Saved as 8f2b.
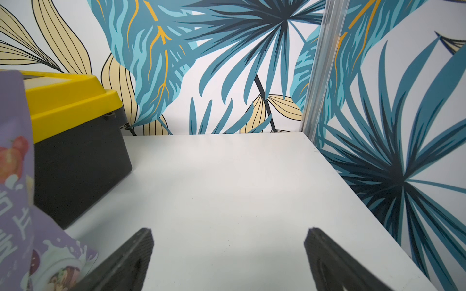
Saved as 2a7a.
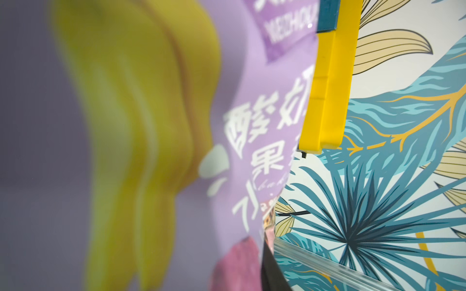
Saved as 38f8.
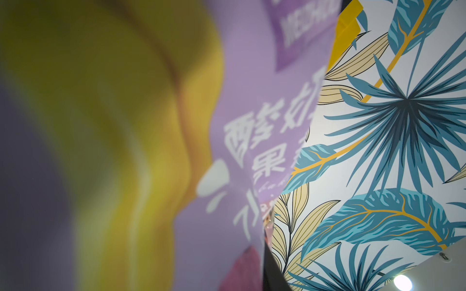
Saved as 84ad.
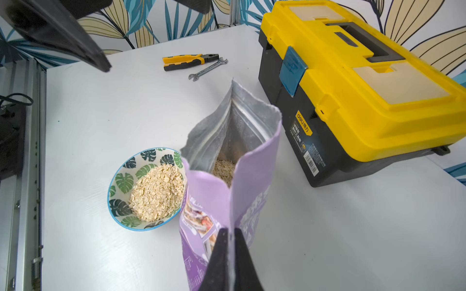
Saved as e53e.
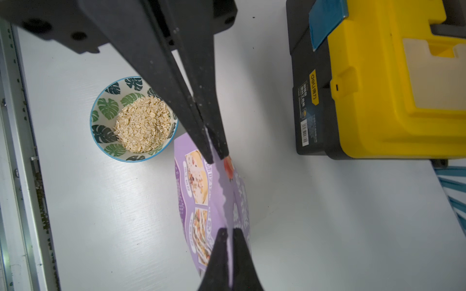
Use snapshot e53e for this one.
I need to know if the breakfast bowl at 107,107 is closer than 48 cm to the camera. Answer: yes
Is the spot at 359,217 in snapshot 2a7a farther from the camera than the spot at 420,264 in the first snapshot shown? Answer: yes
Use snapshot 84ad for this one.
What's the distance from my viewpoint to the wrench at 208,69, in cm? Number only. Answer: 50.5
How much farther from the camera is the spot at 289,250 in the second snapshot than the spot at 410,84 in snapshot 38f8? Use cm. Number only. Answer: 14.8
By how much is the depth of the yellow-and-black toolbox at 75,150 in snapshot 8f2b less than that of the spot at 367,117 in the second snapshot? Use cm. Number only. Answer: 21.0
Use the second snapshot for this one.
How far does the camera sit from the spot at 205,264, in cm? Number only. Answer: 7.5
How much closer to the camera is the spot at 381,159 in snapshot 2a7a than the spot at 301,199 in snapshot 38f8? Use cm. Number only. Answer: 15.1
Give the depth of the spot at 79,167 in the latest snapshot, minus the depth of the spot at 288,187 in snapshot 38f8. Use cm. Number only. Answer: -32.4
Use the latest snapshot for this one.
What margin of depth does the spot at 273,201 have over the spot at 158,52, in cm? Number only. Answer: 23.5
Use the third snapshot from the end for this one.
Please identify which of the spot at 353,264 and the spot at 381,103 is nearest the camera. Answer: spot at 381,103
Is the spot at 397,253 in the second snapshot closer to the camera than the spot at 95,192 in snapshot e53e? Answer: no
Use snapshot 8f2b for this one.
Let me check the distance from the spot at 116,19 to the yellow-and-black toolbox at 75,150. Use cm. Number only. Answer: 32.0
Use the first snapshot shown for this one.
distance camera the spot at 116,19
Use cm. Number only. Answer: 37.9
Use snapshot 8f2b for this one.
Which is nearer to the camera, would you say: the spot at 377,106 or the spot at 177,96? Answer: spot at 377,106
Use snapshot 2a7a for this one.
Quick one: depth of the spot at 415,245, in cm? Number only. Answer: 45.5
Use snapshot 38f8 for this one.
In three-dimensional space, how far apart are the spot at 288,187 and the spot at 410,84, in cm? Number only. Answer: 46.7
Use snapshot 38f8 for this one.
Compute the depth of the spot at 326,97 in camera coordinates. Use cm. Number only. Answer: 52.2
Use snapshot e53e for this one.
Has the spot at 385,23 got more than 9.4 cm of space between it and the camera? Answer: yes
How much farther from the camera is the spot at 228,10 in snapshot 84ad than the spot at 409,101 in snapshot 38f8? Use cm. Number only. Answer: 22.3
